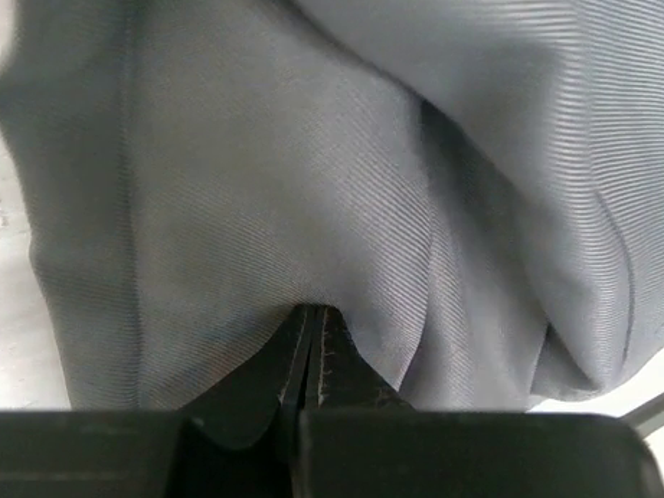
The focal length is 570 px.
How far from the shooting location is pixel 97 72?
0.317 feet

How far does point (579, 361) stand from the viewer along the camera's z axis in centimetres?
16.4

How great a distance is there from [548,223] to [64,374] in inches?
4.46

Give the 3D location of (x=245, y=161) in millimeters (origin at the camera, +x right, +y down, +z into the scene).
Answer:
(-17, -17, 109)

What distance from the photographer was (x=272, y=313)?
12.8 centimetres

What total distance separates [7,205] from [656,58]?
0.141 metres

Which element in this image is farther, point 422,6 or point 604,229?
point 604,229

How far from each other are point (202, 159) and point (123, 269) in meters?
0.030

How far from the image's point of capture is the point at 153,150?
0.107 m

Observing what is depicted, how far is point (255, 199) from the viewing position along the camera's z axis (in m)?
0.113

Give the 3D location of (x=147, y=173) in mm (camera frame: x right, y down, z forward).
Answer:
(-36, -15, 110)

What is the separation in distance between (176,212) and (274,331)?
0.036 m

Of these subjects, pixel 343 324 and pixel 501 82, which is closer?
pixel 501 82

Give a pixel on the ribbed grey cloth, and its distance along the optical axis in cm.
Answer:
(319, 164), 10.8 cm

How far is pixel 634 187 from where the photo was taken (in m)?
0.139

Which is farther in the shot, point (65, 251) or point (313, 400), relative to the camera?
point (65, 251)

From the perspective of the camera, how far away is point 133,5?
94 millimetres

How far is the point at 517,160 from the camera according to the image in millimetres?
118
